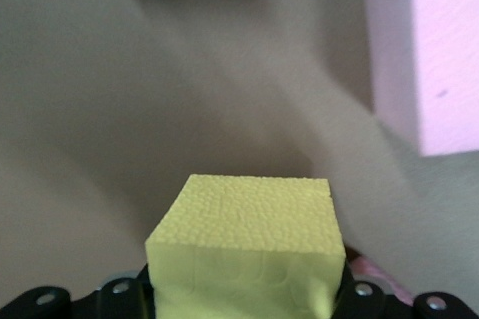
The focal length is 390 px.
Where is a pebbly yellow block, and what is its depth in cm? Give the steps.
Position in the image: (246, 252)
Edges: (149, 265), (343, 265)
Size in the image = 343 - 149 = 194 px
Real size: about 5.7 cm
Depth = focal length * real size / size in the image = 390 * 5.7 / 194 = 11.5 cm
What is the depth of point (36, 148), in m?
0.182
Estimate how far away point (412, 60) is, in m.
0.109
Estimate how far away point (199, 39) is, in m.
0.169
